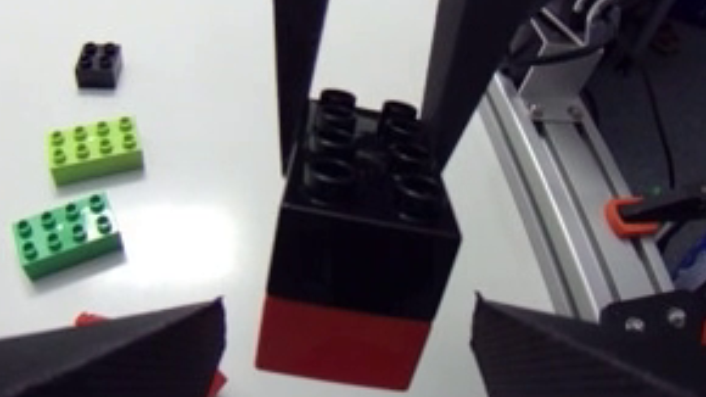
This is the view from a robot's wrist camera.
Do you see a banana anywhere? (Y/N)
N.
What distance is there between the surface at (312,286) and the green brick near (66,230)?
25.1 cm.
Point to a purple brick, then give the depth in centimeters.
I can't spot any purple brick.
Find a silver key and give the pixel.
This image doesn't seem to have a silver key in it.
